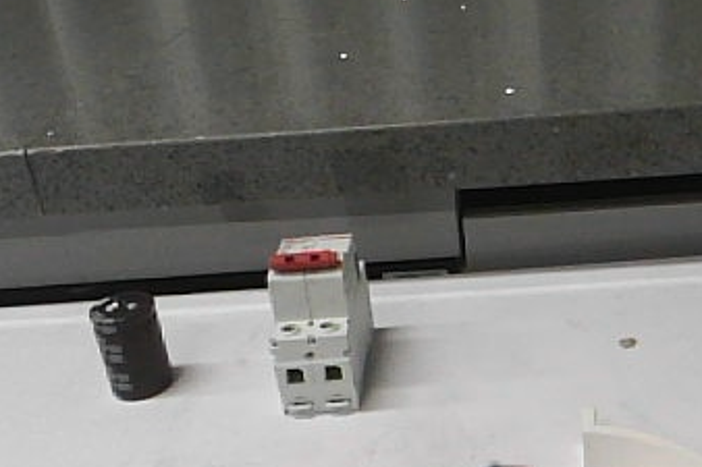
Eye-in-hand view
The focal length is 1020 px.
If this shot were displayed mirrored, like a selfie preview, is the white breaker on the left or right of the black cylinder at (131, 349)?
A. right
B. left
B. left
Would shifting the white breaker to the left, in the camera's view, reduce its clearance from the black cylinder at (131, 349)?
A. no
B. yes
B. yes
